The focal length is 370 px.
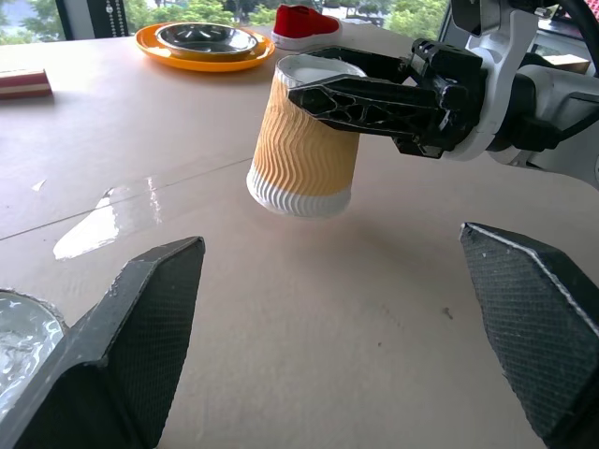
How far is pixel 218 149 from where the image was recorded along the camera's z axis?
0.354 meters

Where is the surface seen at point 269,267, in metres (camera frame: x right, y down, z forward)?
(-0.021, 0.030, 0.241)

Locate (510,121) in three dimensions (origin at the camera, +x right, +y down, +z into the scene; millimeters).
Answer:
(121, -58, 215)

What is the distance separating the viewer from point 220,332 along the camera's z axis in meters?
0.199

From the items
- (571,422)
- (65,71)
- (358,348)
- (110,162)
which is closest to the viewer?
(571,422)

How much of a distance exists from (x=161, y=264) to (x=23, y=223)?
0.233 metres

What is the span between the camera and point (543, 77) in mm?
216

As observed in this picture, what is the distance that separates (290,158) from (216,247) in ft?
0.258

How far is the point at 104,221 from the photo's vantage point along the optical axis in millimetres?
256

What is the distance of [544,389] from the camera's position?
66 mm

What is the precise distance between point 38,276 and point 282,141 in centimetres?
16.4

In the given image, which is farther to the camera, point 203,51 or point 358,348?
point 203,51

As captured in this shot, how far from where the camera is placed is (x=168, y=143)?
1.158ft

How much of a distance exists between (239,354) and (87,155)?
238 mm

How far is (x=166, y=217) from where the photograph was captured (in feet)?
0.877

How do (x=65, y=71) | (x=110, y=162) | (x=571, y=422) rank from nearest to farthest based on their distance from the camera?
(x=571, y=422), (x=110, y=162), (x=65, y=71)

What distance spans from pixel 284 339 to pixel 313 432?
0.050m

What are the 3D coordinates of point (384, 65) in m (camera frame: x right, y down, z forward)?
(0.056, -0.105, 0.251)

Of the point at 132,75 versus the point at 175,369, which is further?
the point at 132,75

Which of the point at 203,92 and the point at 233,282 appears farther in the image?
the point at 203,92

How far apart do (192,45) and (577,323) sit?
575 mm

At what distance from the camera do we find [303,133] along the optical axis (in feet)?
0.711

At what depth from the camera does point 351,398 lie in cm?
18.0
